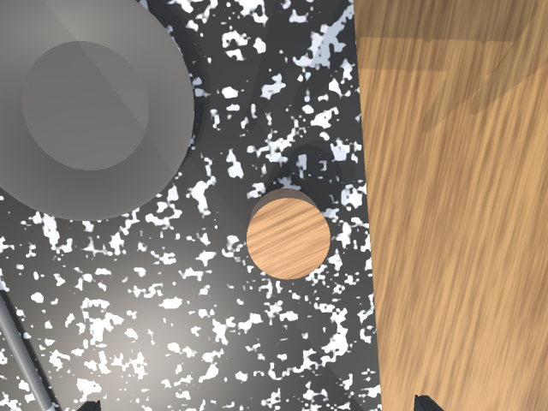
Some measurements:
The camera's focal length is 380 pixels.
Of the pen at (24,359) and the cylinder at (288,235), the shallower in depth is the cylinder.
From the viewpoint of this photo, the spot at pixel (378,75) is 26.6 centimetres away.
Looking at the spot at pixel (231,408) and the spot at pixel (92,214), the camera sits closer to the spot at pixel (92,214).
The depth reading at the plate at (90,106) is 26.3 centimetres.
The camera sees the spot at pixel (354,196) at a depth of 27.9 centimetres.
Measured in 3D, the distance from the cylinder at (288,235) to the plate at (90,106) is 16.2 centimetres.
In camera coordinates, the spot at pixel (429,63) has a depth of 26.5 centimetres.
